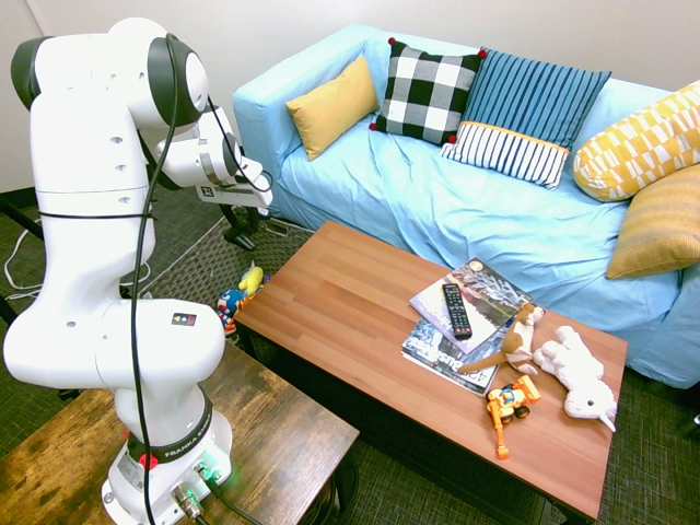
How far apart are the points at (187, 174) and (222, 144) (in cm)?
9.6
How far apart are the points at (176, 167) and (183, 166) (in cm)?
1.5
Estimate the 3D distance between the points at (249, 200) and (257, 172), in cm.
8.3
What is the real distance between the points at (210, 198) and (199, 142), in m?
0.242
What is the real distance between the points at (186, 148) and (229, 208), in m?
0.273
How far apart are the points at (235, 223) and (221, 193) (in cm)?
11.7
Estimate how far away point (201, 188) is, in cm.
115.1
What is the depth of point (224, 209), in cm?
119.2
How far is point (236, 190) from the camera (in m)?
1.124
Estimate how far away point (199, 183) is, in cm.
97.3
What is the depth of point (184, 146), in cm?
94.2
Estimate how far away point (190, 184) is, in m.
0.965
